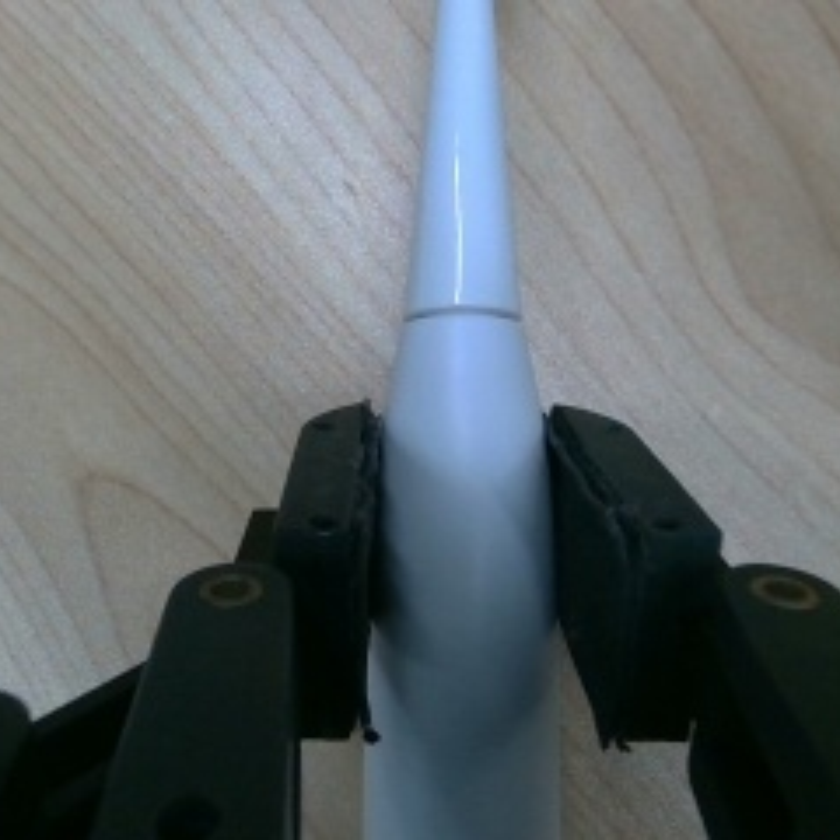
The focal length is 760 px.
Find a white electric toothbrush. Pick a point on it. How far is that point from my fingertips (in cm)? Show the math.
Where the fingertips would meet: pixel (454, 463), depth ~ 11.2 cm
White electric toothbrush: pixel (460, 369), depth ~ 8.7 cm
Ahead = object depth - fingertip depth = 8.7 - 11.2 = -2.5 cm
Right of the fingertips ~ -0.1 cm
Down from the fingertips ~ -1.2 cm
Straight-line distance = sqrt(ahead**2 + right**2 + down**2) = sqrt((-2.5)**2 + (-0.1)**2 + (-1.2)**2) = 2.8 cm
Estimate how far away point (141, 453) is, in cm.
11.5
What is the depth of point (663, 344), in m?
0.113
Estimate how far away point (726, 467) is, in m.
0.111
